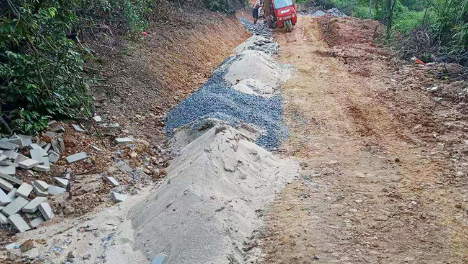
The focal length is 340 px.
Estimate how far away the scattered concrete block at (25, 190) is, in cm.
445.3
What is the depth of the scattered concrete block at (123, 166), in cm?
555.3
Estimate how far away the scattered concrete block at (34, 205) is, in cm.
435.2
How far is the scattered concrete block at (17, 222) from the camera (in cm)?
417.6
